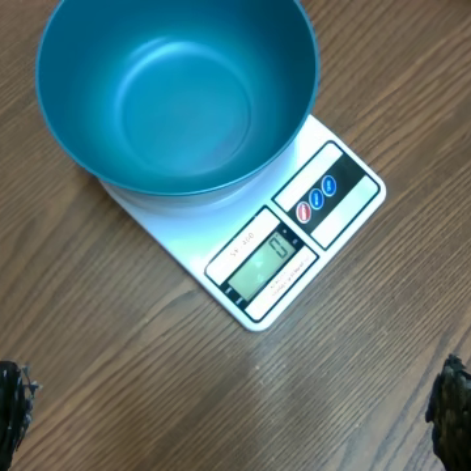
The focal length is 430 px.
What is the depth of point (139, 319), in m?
0.313
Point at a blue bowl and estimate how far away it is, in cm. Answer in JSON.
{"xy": [177, 79], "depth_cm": 31.3}
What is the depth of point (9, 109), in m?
0.353
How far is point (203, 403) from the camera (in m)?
0.300
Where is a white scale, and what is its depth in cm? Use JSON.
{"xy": [255, 234], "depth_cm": 30.8}
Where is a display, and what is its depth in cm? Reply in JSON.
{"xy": [259, 268], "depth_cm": 30.5}
